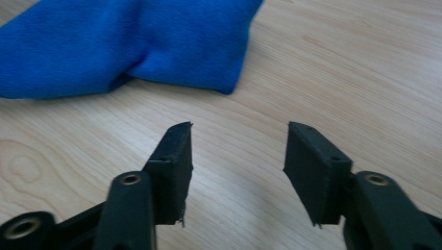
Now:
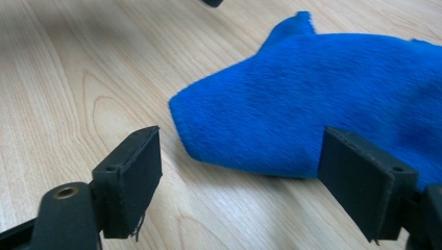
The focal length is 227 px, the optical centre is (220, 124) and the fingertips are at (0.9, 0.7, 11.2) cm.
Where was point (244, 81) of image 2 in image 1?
[17, 29]
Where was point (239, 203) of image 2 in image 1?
[51, 123]
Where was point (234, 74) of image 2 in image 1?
[9, 25]
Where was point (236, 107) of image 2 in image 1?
[17, 49]
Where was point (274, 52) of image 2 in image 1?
[37, 4]
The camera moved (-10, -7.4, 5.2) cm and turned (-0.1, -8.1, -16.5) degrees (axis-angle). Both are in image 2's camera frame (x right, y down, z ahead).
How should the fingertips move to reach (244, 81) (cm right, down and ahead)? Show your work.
In image 1: (17, 29)
Lens distortion: small
Without the rotation = (17, 29) rotated by (0.1, 8.1, 16.5) degrees = (99, -7)
Shift in x = 99 - 244 = -145 px
Pixels from centre = 99 - 220 = -121 px
Depth = (focal length * move right - pixels from centre * move ahead) / shift = (227 * (-10) - (-121) * 5.2) / (-145) = (-2270 - (-629.2)) / (-145) = -1640.8 / (-145) = 11.3 cm
Right of the camera = (x - centre x) * depth / focal length = (244 - 220) * 11.3 / 227 = 1.2 cm
Down from the camera = (y - centre y) * depth / focal length = (81 - 124) * 11.3 / 227 = -2.1 cm
Offset = (right, down, depth) - fingertips = (1.2, -2.1, 11.3) - (0.9, 0.7, 11.2) = (0.3, -2.8, 0.1) cm
Between the fingers? no
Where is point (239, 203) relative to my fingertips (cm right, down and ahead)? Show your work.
In image 1: (51, 123)
Lens distortion: small
Without the rotation = (51, 123) rotated by (0.1, 8.1, 16.5) degrees = (102, 83)
Shift in x = 102 - 239 = -137 px
Pixels from centre = 102 - 220 = -118 px
Depth = (focal length * move right - pixels from centre * move ahead) / shift = (227 * (-10) - (-118) * 5.2) / (-137) = (-2270 - (-613.6)) / (-137) = -1656.4 / (-137) = 12.1 cm
Right of the camera = (x - centre x) * depth / focal length = (239 - 220) * 12.1 / 227 = 1.0 cm
Down from the camera = (y - centre y) * depth / focal length = (203 - 124) * 12.1 / 227 = 4.2 cm
Offset = (right, down, depth) - fingertips = (1.0, 4.2, 12.1) - (0.9, 0.7, 11.2) = (0.1, 3.5, 0.9) cm
Between the fingers? no
